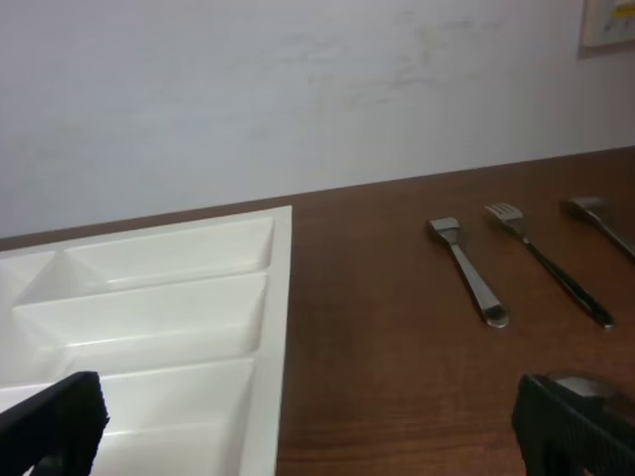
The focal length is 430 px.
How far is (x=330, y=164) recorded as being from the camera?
61.2 cm

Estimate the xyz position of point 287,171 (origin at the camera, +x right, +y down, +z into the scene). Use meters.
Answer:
(-0.043, -0.096, 0.615)

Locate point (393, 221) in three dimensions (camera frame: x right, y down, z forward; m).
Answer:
(0.089, -0.020, 0.511)

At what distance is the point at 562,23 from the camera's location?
535 mm

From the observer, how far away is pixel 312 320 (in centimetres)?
37.9

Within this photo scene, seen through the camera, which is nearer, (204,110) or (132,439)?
(132,439)

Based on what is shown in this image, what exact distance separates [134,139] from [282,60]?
9.18 inches

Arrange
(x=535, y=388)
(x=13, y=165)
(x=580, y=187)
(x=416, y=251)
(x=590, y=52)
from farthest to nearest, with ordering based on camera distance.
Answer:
(x=13, y=165) > (x=590, y=52) > (x=580, y=187) > (x=416, y=251) > (x=535, y=388)

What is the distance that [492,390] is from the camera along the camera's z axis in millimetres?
289

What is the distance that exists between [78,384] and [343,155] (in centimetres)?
54.8

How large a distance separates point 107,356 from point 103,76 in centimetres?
37.4

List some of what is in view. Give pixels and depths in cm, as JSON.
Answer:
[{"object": "container", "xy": [282, 304], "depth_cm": 28.8}]

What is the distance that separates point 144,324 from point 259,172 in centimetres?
29.4

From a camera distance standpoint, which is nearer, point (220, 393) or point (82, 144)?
point (220, 393)

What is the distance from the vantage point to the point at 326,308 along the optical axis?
38.9 cm

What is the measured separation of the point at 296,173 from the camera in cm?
61.7

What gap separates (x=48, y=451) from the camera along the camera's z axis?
0.246 feet

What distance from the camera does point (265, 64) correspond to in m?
0.548
